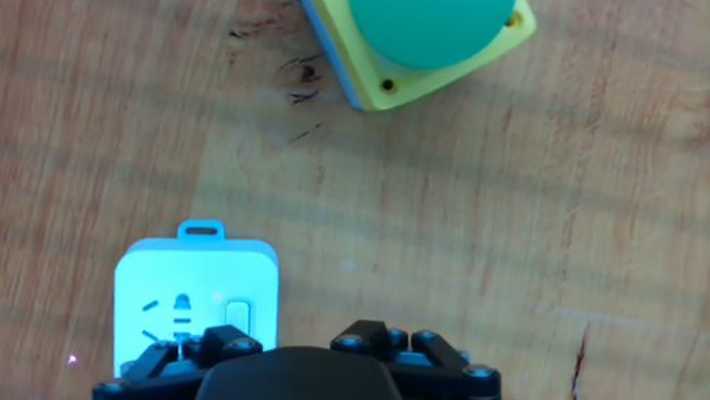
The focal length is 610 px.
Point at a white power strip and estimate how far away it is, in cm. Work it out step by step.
Pixel: (197, 280)
Opposite edges: (114, 298), (278, 298)
Span in pixels = 278 − 114 = 164 px
Real span ≈ 7.4 cm
Depth = focal length × real span ÷ span in pixels = 610 × 7.4 ÷ 164 = 27.5 cm
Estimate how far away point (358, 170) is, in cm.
30.8
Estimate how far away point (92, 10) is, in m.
0.29
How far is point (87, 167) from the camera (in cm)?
29.8
